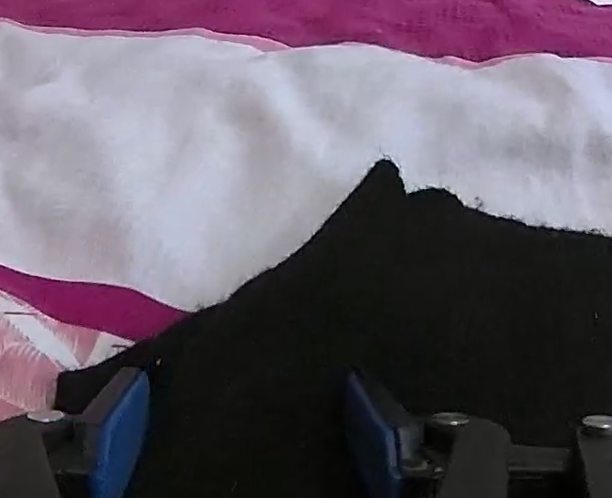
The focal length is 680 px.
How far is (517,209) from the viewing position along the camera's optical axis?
0.747 feet

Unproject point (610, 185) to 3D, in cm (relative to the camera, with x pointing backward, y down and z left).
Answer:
(-24.1, -2.3, -11.6)

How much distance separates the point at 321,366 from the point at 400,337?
2.3cm

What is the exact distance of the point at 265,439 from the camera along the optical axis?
0.448 feet

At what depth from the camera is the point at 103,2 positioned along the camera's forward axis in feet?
1.356

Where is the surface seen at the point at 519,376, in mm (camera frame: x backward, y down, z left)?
(-156, 30, -51)

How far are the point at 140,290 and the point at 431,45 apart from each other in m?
0.244

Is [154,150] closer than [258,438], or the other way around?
[258,438]

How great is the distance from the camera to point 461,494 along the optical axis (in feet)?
0.265

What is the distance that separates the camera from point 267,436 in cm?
13.7

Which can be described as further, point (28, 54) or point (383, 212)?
point (28, 54)

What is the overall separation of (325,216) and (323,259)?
0.108 ft

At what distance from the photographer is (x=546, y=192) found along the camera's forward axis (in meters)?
0.238

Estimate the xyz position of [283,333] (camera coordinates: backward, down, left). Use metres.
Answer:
(-0.159, 0.020, 0.005)

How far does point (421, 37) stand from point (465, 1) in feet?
0.294

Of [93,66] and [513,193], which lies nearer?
[513,193]

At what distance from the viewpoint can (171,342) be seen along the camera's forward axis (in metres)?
0.154

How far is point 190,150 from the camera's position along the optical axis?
0.242m

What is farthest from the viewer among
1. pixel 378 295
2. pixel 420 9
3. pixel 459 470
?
pixel 420 9

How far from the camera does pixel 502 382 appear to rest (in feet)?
0.507

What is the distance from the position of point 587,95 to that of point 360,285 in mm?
179

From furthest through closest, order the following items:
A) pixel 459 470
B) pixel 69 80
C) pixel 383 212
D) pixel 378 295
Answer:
pixel 69 80
pixel 383 212
pixel 378 295
pixel 459 470

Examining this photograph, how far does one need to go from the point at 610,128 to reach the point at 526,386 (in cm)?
16.0
